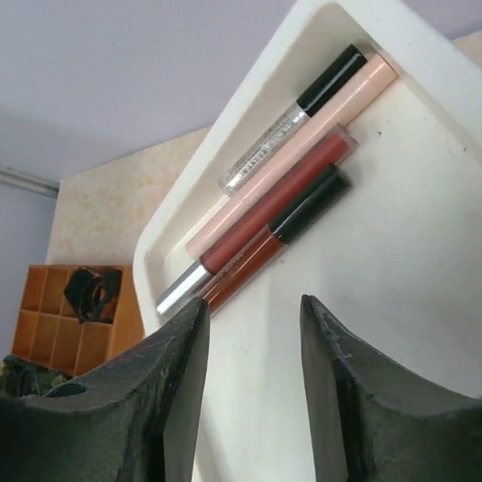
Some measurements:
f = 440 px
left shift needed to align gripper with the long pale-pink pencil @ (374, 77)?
no
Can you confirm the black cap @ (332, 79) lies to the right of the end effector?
yes
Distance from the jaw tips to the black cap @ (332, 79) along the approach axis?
0.096 m
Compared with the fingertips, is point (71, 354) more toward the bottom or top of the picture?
bottom
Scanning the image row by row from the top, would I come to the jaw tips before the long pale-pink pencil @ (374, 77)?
no
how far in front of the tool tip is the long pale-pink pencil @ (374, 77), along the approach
0.087 m
